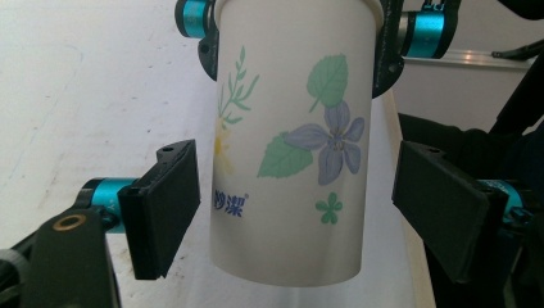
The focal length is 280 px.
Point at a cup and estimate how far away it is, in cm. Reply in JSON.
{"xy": [291, 146], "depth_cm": 8.0}
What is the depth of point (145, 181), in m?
0.08
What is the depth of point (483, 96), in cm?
94.4
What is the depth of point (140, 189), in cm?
7.2
